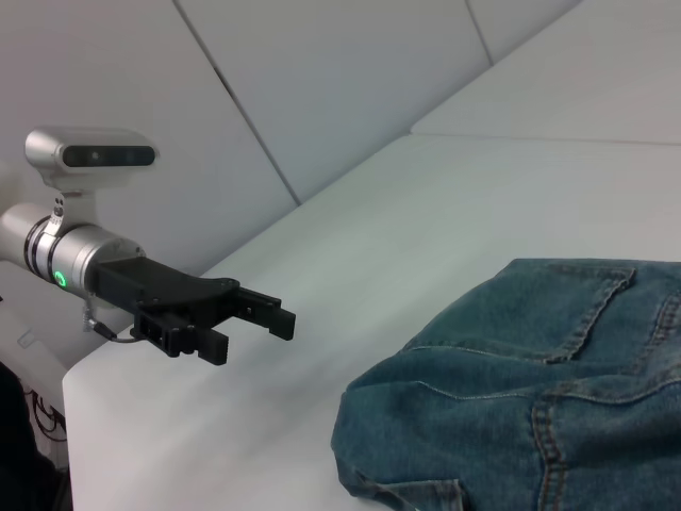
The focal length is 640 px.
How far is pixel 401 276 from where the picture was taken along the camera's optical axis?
0.621 metres

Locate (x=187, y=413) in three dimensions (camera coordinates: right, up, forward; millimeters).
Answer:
(-151, -148, 613)

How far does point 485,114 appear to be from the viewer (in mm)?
888

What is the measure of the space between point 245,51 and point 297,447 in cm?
58.2

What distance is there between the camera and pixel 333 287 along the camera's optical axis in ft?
2.218

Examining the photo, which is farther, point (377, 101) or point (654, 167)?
point (377, 101)

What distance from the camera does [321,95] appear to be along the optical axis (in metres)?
0.942

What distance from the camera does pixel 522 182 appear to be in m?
0.657

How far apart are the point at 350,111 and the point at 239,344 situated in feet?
1.457

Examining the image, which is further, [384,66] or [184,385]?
[384,66]

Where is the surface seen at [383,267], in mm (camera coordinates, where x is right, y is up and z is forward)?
(37, -11, 657)

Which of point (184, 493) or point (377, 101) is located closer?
point (184, 493)

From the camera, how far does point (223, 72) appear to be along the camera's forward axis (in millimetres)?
869

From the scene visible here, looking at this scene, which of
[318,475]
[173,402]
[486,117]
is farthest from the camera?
[486,117]

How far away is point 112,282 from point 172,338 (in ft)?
0.289

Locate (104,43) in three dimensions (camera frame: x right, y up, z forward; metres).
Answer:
(-0.296, 0.261, 0.793)

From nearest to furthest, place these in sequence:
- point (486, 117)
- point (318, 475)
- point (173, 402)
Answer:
point (318, 475), point (173, 402), point (486, 117)

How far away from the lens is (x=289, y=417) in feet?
1.703

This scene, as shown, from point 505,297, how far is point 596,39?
0.595 metres

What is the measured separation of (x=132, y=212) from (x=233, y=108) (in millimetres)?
197

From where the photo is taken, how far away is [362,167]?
981 mm

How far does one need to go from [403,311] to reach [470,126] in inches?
16.01

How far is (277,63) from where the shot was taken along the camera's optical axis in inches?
35.29
